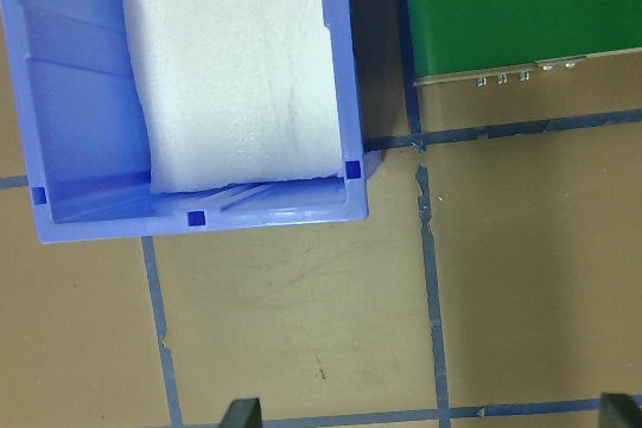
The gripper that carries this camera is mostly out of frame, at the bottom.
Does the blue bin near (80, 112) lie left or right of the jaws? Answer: Easy: left.
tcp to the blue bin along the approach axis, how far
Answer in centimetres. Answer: Approximately 21.2 cm.
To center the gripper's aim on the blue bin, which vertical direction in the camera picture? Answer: Shift up, then it points at the blue bin.
